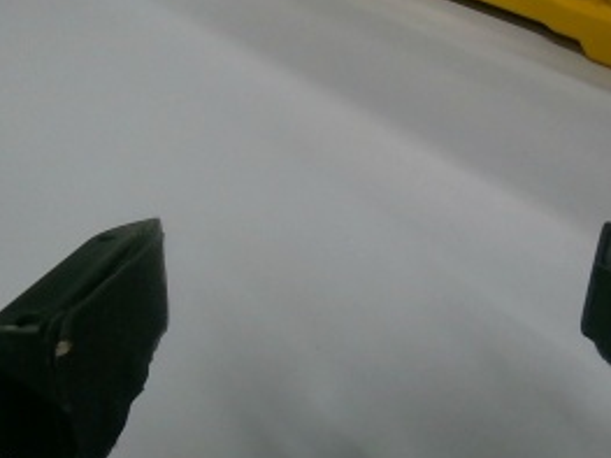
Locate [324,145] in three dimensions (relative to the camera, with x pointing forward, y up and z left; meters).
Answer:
(0.236, 0.039, -0.009)

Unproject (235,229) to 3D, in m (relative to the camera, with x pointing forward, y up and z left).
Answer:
(0.205, 0.000, 0.028)

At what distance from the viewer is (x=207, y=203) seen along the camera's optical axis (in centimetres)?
21.4

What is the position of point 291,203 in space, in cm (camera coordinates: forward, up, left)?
(21.3, 1.1, 0.6)

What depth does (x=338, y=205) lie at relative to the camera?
0.212 metres

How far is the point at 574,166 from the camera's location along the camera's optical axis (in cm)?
22.3

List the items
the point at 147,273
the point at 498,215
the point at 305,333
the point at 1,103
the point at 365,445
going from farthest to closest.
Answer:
1. the point at 1,103
2. the point at 498,215
3. the point at 305,333
4. the point at 365,445
5. the point at 147,273

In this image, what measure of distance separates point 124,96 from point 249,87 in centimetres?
6.4

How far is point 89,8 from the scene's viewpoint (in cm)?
32.2

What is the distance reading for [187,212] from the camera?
0.691 ft

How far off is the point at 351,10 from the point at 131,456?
277mm

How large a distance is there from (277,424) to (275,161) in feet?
0.383

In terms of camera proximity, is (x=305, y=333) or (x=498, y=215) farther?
(x=498, y=215)

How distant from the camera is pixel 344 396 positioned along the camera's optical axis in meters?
0.160

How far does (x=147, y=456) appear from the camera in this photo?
15.0 cm

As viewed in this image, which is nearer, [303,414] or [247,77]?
[303,414]

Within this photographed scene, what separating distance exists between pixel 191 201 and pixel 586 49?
0.231m

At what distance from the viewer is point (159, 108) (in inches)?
10.03

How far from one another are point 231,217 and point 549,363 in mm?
129

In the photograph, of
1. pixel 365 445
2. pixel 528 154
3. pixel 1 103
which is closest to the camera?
pixel 365 445

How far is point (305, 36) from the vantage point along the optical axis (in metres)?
0.297

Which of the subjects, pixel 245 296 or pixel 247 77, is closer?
pixel 245 296

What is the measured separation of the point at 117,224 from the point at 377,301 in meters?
0.109
